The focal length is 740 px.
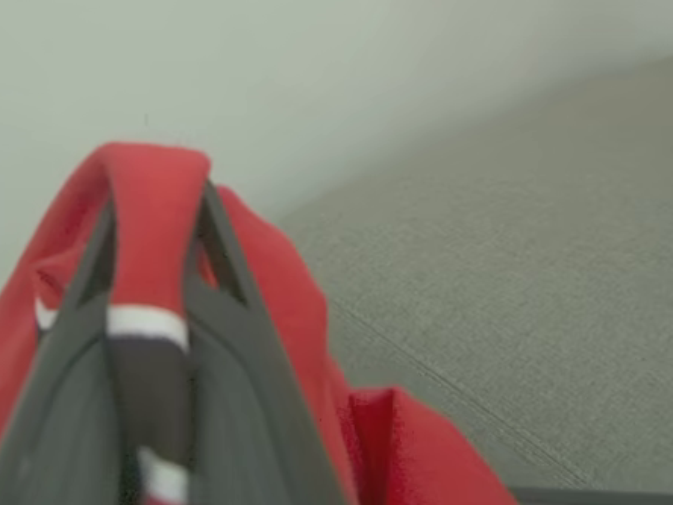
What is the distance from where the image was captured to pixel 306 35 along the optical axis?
75.0 cm

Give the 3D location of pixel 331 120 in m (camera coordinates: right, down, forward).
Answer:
(-0.004, -0.148, 0.835)

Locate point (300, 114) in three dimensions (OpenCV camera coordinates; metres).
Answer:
(-0.035, -0.148, 0.796)

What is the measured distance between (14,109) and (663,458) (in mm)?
492

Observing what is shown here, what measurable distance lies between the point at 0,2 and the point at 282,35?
30.3cm

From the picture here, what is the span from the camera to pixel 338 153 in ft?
2.87

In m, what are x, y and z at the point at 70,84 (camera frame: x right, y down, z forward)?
(-0.215, -0.139, 0.572)

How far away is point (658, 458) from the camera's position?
0.47 metres

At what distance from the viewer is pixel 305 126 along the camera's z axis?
2.654ft

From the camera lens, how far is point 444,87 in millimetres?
968

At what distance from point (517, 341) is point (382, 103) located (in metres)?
0.43

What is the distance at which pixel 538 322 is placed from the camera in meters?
0.56

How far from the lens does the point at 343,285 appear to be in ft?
1.88

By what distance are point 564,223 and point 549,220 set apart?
0.46 inches

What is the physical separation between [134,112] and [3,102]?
0.13 meters

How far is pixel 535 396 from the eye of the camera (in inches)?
19.87

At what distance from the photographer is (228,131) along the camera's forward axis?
0.73m

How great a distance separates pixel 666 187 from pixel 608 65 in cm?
56.3
